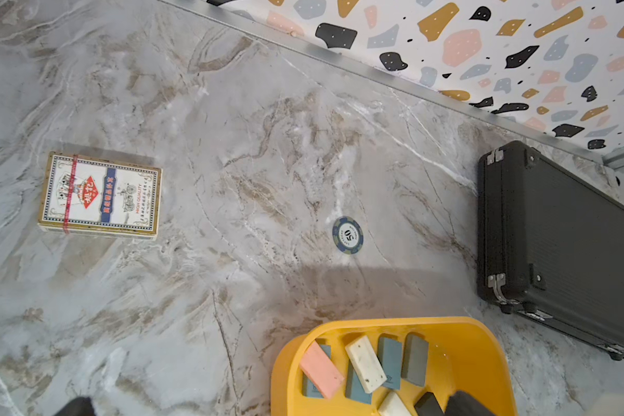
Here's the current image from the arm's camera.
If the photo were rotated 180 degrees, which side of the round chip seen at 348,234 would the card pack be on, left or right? right
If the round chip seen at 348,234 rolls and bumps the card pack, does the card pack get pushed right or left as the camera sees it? left
